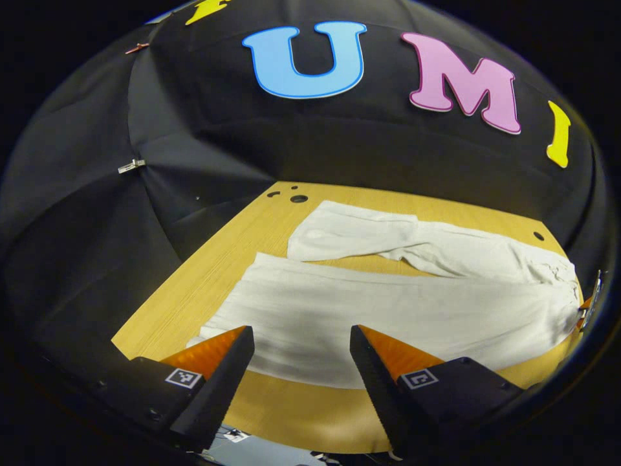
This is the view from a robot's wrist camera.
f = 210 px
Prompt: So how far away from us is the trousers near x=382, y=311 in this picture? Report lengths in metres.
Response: 0.284 m

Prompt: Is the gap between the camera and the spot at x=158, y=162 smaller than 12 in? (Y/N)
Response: N

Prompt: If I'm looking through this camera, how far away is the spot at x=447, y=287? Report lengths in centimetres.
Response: 30.4 cm

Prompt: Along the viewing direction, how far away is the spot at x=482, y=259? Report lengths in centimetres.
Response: 34.5 cm

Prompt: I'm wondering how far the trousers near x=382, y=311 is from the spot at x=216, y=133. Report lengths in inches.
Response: 30.0 in

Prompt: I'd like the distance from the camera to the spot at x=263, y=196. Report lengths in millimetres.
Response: 684 mm

